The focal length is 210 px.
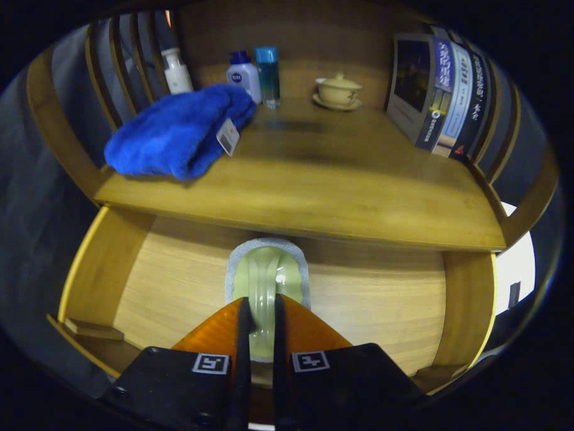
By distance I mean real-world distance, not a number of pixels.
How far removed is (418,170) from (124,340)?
476 mm

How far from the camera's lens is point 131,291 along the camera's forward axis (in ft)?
0.719

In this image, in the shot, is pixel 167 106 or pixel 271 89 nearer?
pixel 167 106

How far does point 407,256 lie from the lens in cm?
25.9

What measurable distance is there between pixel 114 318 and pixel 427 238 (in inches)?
16.31

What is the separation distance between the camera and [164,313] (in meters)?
0.205

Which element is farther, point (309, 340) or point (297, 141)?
point (297, 141)

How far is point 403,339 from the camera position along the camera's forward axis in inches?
7.30

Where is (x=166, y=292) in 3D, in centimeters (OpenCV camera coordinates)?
(-15.8, 12.0, 22.3)

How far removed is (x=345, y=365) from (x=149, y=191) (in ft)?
0.822

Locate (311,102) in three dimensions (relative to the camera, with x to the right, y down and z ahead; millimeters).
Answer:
(58, -264, 364)

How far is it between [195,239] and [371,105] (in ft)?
1.532

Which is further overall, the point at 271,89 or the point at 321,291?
the point at 271,89

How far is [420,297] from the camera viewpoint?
0.718 ft

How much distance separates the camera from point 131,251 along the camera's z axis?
246 mm

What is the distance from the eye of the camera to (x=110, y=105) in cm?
17.1

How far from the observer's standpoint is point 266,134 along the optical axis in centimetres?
26.9
